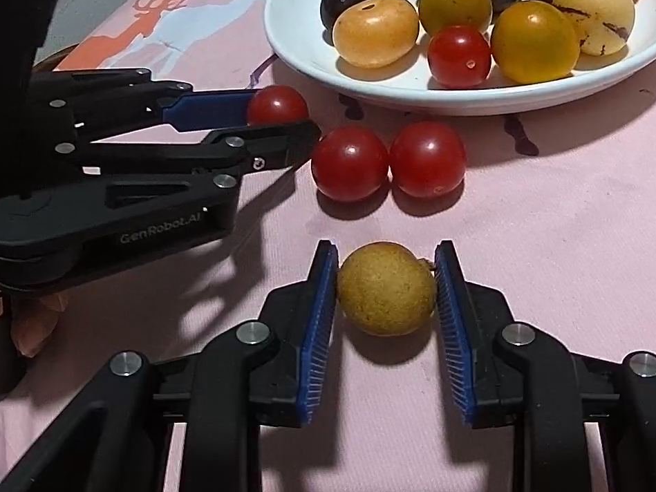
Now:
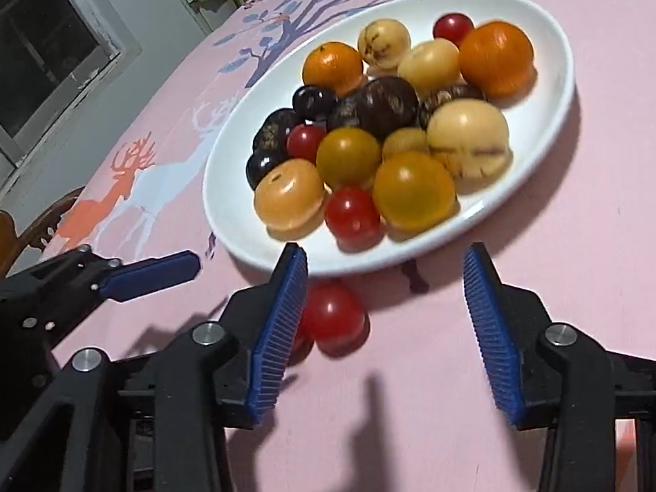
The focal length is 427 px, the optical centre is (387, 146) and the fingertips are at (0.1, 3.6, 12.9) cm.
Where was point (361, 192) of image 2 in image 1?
[477, 33]
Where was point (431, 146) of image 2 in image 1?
[561, 6]
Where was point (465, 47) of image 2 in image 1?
out of view
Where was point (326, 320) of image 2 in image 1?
[424, 160]
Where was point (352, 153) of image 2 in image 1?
out of view
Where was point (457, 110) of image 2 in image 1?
out of view
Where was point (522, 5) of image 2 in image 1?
out of view
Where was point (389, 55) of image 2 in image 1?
out of view
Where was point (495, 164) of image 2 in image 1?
[618, 47]
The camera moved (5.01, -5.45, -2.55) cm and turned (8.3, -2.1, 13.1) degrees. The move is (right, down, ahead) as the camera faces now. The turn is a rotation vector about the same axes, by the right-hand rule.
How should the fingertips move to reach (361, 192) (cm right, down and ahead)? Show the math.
Match in image 1: (477, 33)
Lens distortion: small
Without the rotation = (477, 33) rotated by (-8.3, 2.1, -13.1) degrees = (470, 77)
Disparity in y = 77 - 192 = -115 px
Pixels from centre = 77 - 146 = -69 px
Depth = (focal length × move down - pixels from centre × move ahead) / disparity = (427 × (-5.45) - (-69) × (-2.55)) / (-115) = (-2327.15 - 175.95) / (-115) = -2503.1 / (-115) = 21.8 cm
Right of the camera = (x - centre x) × depth / focal length = (361 - 387) × 21.8 / 427 = -1.3 cm
Down from the camera = (y - centre y) × depth / focal length = (192 - 146) × 21.8 / 427 = 2.3 cm
From the fingertips = (right, down, depth) - fingertips = (-1.3, 2.3, 21.8) - (0.1, 3.6, 12.9) = (-1.4, -1.3, 8.9) cm
Is that point where the fingertips would close? no
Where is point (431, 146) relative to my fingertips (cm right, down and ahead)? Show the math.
Match in image 1: (561, 6)
Lens distortion: too large to triangulate
Estimated depth ≈ 20.7 cm
Right of the camera = (x - centre x) × depth / focal length = (431 - 387) × 20.7 / 427 = 2.1 cm
Down from the camera = (y - centre y) × depth / focal length = (146 - 146) × 20.7 / 427 = 0.0 cm
From the fingertips = (right, down, depth) - fingertips = (2.1, 0.0, 20.7) - (0.1, 3.6, 12.9) = (2.0, -3.6, 7.8) cm
Is that point where the fingertips would close? no
